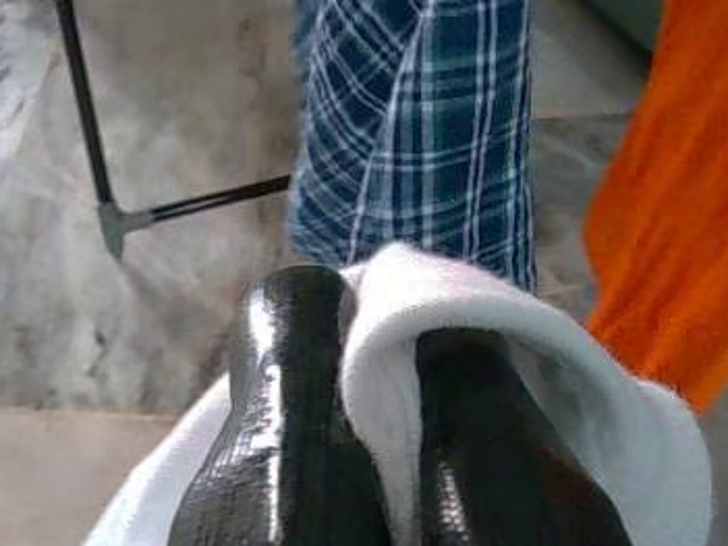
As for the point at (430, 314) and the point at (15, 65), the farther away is the point at (15, 65).
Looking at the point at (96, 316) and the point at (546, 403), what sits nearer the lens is the point at (546, 403).
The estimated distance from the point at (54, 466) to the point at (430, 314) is 0.777 metres.
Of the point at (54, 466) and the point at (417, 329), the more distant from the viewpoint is the point at (54, 466).
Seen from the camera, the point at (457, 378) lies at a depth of 0.069 metres.
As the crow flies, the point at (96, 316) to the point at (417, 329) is 0.856 metres.
